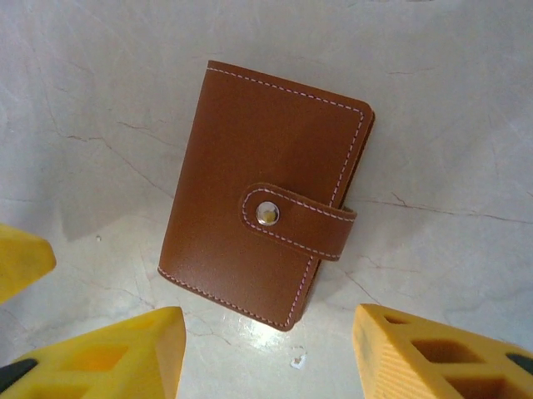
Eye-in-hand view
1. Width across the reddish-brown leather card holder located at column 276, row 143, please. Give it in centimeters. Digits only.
8.0
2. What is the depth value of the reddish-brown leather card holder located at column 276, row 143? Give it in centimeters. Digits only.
13.4
